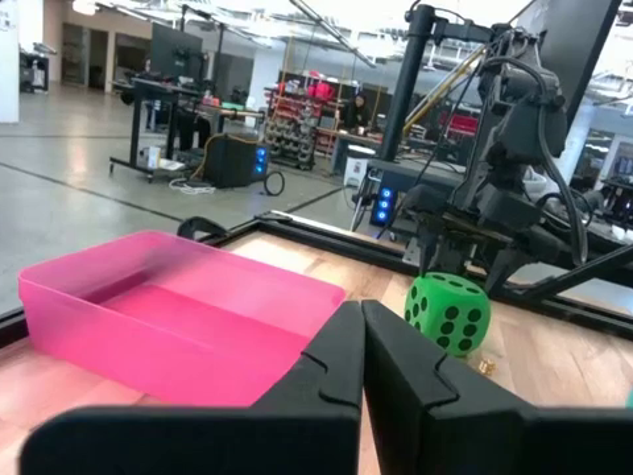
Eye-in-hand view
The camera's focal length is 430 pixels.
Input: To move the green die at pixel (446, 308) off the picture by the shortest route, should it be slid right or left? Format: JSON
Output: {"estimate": "right"}
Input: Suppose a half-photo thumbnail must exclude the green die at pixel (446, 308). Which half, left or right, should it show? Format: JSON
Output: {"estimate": "left"}
